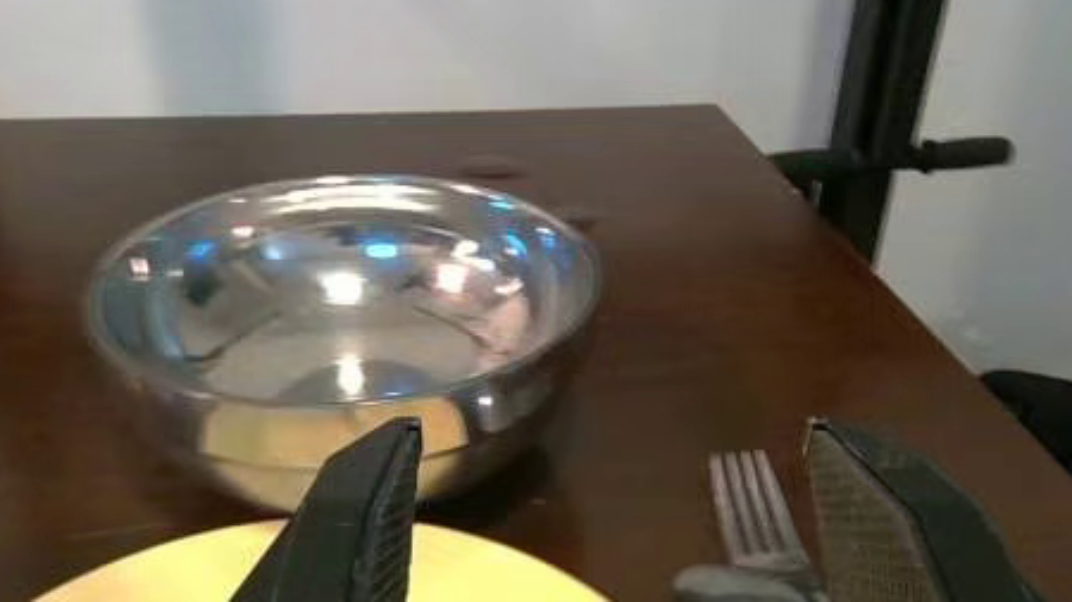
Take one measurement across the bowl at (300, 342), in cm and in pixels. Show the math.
Actual span ≈ 13.5 cm
Endpoints: (103, 356), (586, 324)
Apparent span = √((586 − 103)² + (356 − 324)²) = 484 px
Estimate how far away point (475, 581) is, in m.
0.259
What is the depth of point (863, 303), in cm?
43.6
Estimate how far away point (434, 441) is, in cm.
25.7
